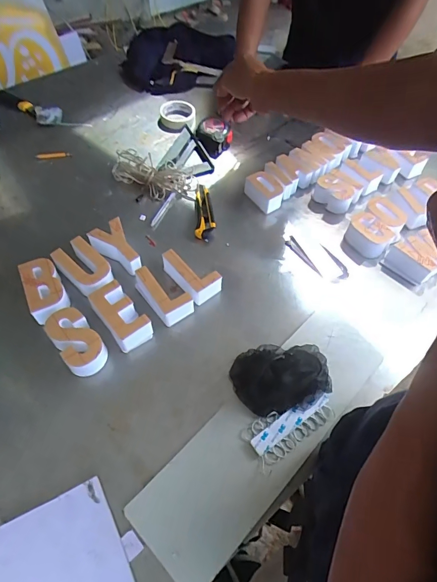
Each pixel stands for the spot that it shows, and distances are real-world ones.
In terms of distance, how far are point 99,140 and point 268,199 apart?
45.2cm

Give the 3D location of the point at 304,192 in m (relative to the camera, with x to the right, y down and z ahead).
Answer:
(0.199, -0.227, 0.872)

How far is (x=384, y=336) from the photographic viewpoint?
0.678m

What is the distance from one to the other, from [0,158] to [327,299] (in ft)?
2.576

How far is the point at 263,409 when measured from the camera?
57.9cm

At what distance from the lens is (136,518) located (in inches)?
19.65

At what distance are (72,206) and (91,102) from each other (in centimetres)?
36.5

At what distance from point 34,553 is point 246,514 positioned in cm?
27.3

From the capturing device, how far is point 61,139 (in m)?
0.939

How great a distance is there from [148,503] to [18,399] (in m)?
0.257

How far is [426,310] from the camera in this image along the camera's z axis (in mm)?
710

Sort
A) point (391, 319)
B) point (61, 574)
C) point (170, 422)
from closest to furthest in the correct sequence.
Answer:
point (61, 574)
point (170, 422)
point (391, 319)

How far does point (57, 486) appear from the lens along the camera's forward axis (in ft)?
1.710

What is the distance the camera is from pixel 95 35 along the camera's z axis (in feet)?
7.261

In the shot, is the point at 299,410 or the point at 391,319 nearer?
the point at 299,410

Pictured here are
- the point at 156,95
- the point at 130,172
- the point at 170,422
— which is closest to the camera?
the point at 170,422

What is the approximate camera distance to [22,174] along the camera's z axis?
84.8 cm

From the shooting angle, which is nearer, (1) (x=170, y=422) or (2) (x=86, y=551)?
(2) (x=86, y=551)

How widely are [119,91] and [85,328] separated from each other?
0.749 m

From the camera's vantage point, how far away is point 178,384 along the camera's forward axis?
601 millimetres

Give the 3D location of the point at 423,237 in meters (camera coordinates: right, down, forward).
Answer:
(0.401, -0.104, 0.735)

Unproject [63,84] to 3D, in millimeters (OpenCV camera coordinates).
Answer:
(-406, -541, 989)
